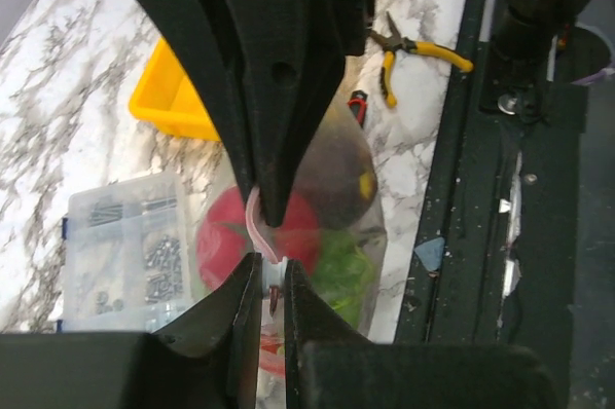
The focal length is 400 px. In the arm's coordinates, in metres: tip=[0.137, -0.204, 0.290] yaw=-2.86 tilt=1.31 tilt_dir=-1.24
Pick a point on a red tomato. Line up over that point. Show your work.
Red tomato: at (222, 239)
Going straight down, the gripper lands at: (328, 355)
Gap right in the picture ≈ -0.042 m
Gap up in the picture ≈ 0.041 m
Picture right, in the arm's axes = (cos(yaw), sin(yaw)) = (cos(-2.86), sin(-2.86)) = (-0.961, -0.278)
Picture up, in the arm's axes = (-sin(yaw), cos(yaw)) = (0.278, -0.961)
Move = gap right × picture right + gap up × picture up = -0.042 × (-0.961, -0.278) + 0.041 × (0.278, -0.961) = (0.052, -0.028) m
Goal = tip + move = (0.137, -0.204) + (0.052, -0.028) = (0.189, -0.232) m
Distance to move = √(0.052² + (-0.028)²) = 0.059 m
Lined up already (within 0.02 m)? 0.059 ≥ 0.02, so no
